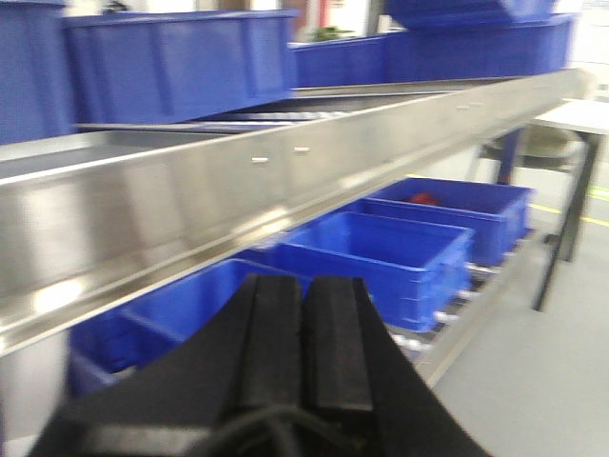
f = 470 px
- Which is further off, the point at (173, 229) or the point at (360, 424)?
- The point at (173, 229) lies farther out.
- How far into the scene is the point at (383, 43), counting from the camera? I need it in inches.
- Estimated at 49.6 inches.
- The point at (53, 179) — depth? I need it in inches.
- Close to 11.1 inches.
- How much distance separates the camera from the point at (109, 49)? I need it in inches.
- The point at (109, 49) sits about 29.3 inches away.
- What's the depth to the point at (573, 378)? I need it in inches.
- 66.0 inches or so.
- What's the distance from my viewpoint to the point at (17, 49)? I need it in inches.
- 22.4 inches.
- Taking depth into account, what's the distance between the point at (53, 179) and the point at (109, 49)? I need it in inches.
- Looks like 21.0 inches.
